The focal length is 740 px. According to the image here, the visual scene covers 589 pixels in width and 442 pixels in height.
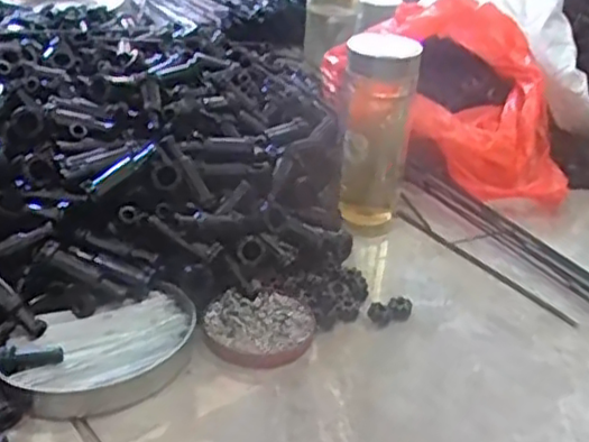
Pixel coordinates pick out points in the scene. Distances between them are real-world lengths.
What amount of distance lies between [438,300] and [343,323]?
89 mm

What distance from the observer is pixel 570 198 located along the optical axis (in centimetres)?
78.3

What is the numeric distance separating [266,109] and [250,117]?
0.135 feet

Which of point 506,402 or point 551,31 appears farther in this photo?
point 551,31

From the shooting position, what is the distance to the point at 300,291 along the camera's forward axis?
586mm

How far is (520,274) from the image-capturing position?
0.637 metres

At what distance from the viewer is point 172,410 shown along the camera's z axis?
48.3cm

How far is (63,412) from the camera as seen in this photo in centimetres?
47.4

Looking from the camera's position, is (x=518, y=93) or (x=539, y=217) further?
(x=518, y=93)

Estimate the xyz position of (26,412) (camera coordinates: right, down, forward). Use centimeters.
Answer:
(-16.7, 11.9, 47.1)

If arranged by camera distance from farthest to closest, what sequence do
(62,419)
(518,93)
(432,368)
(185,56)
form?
(518,93), (185,56), (432,368), (62,419)

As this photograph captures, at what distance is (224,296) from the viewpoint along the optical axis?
22.42 inches

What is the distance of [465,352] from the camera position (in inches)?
21.63

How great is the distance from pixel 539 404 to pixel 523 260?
0.167 meters

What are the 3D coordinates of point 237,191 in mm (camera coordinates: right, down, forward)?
(-48, -25, 626)

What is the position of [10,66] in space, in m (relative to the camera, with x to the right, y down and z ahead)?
(-0.261, -0.142, 0.697)

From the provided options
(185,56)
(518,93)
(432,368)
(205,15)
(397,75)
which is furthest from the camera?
(205,15)

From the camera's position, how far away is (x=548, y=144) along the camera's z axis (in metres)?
0.790

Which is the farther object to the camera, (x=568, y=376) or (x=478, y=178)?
(x=478, y=178)

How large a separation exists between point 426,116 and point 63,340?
0.419m

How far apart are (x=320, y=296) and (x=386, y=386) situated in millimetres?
97

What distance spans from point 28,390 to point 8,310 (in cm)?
6.4

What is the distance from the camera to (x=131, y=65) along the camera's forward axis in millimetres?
740
